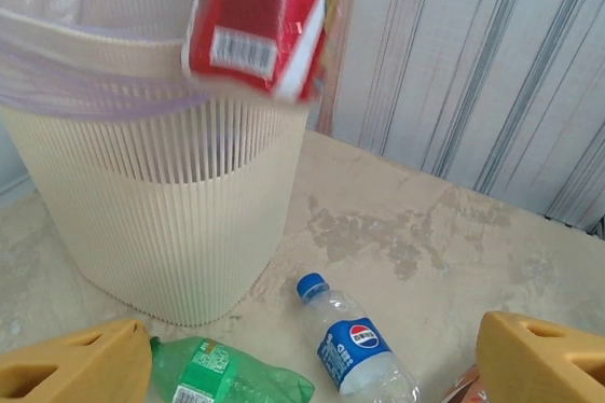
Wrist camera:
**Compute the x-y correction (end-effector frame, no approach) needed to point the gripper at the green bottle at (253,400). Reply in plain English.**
Getting the TCP in line with the green bottle at (253,400) takes 1.7 in to the left and 8.7 in down.

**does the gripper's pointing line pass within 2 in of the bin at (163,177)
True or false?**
false

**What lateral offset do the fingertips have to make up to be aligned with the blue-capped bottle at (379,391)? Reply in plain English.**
Laterally, the blue-capped bottle at (379,391) lies away from the gripper tips by 2.2 in to the right.

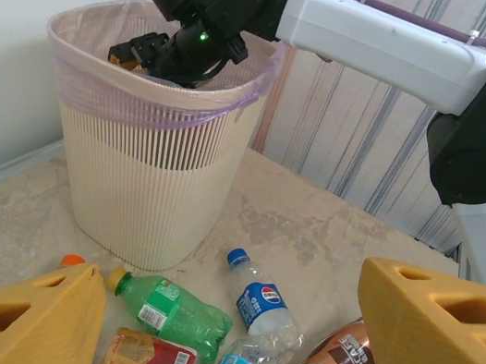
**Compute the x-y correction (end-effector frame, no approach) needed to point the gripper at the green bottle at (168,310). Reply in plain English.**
Getting the TCP in line with the green bottle at (168,310) takes 2.7 in to the left and 11.0 in down.

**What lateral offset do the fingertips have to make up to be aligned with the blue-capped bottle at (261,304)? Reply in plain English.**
Laterally, the blue-capped bottle at (261,304) lies away from the gripper tips by 1.6 in to the right.

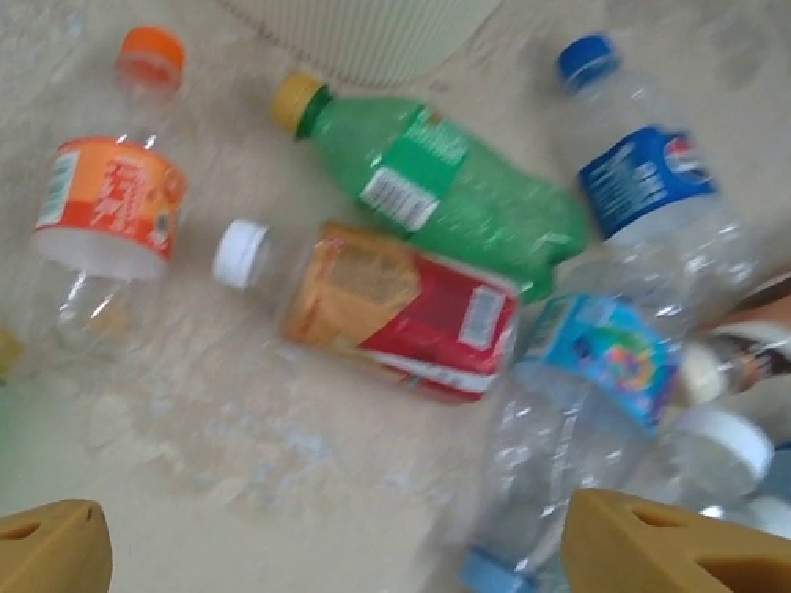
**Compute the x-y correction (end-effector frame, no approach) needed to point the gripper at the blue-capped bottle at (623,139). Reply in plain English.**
Getting the TCP in line with the blue-capped bottle at (623,139) takes 5.8 in to the right and 0.3 in up.

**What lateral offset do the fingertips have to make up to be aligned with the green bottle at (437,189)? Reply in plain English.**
Laterally, the green bottle at (437,189) lies away from the gripper tips by 1.9 in to the right.

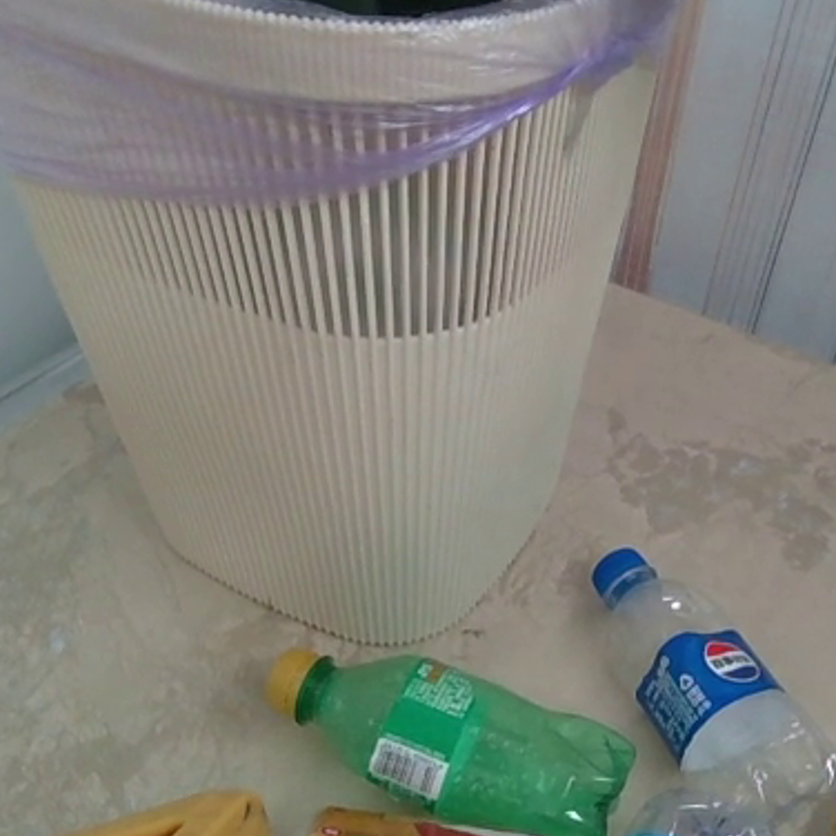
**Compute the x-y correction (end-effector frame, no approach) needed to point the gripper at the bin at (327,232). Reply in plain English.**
Getting the TCP in line with the bin takes 2.6 in to the left and 1.2 in up.

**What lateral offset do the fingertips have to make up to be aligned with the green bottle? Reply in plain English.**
Laterally, the green bottle lies away from the gripper tips by 1.3 in to the left.

